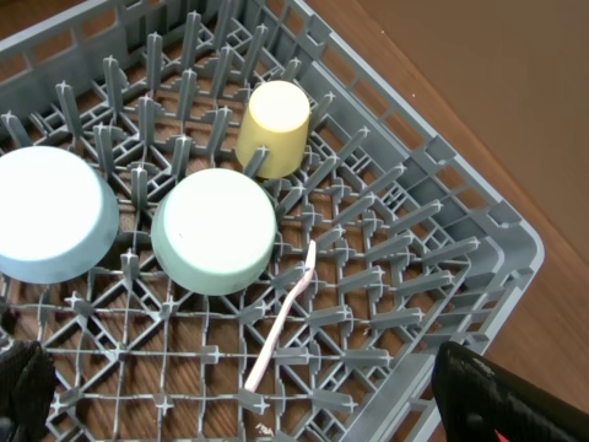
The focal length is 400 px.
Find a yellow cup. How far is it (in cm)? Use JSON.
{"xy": [274, 127], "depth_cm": 36.8}
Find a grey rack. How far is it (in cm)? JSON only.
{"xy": [432, 249], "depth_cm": 48.2}
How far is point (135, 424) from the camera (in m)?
0.360
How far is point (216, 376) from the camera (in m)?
0.389
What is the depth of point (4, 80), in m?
0.394
